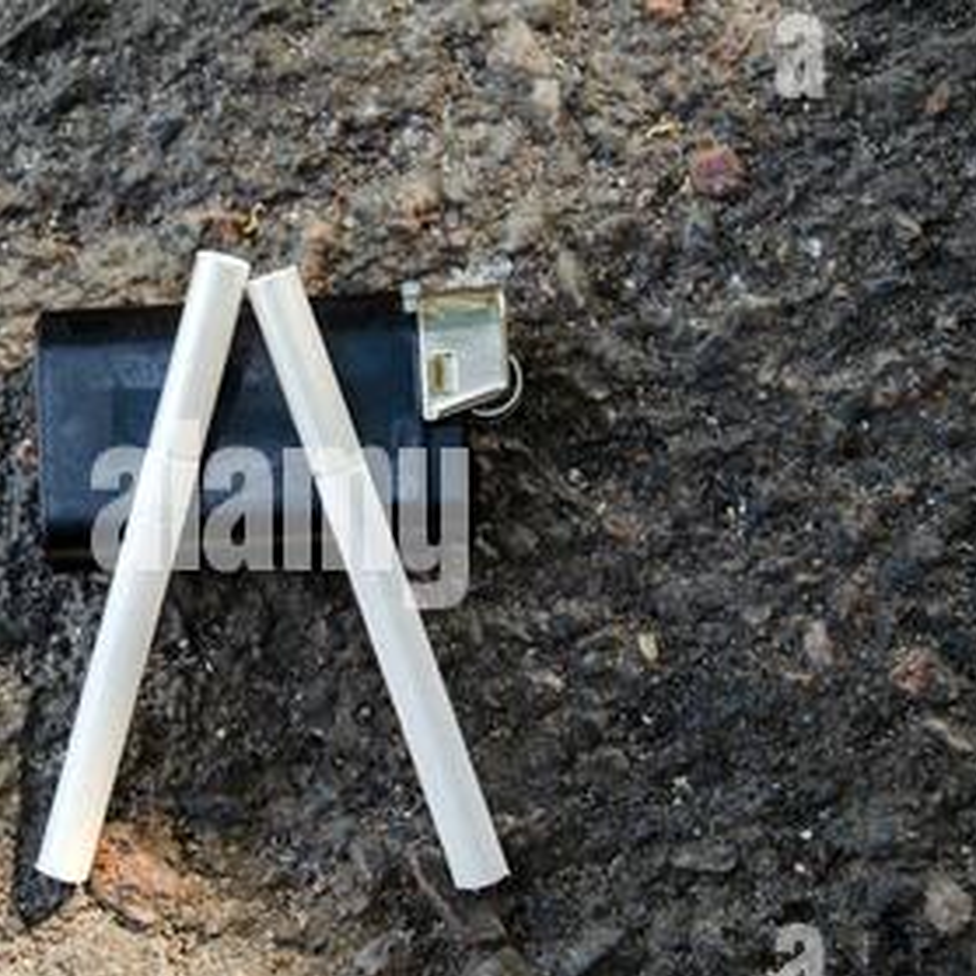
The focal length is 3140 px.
Before I pick it up, is the black lighter wider than 1.3 cm?
Yep.

From where this photo was taken, how far away is the black lighter, in centimeters?
Approx. 40.8 cm.

Report the longest visible dimension of the black lighter. Give it in centimeters.
Approx. 6.2 cm.

